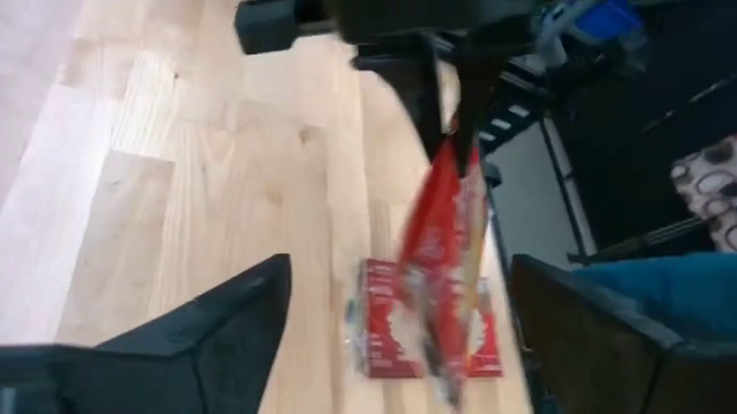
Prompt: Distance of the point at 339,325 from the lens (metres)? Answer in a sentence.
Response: The camera sees the point at 339,325 at a depth of 0.324 m.

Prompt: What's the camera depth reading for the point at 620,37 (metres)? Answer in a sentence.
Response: From the viewpoint of this photo, the point at 620,37 is 0.625 m away.

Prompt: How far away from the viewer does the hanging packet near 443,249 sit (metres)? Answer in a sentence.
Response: Seen from the camera, the hanging packet near 443,249 lies at a depth of 0.160 m.

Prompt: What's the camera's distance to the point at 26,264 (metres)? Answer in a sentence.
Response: Judging by eye, the point at 26,264 is 0.238 m from the camera.

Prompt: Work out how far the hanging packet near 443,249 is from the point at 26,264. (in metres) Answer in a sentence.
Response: Between the hanging packet near 443,249 and the point at 26,264, the distance is 0.263 m.

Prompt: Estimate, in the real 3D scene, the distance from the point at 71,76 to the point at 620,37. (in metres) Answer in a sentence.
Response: The point at 71,76 and the point at 620,37 are 0.761 m apart.

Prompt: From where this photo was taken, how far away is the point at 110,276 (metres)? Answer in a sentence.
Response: The point at 110,276 is at a depth of 0.257 m.

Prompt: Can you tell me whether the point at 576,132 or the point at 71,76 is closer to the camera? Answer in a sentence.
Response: Out of the point at 576,132 and the point at 71,76, closest to the camera is the point at 71,76.

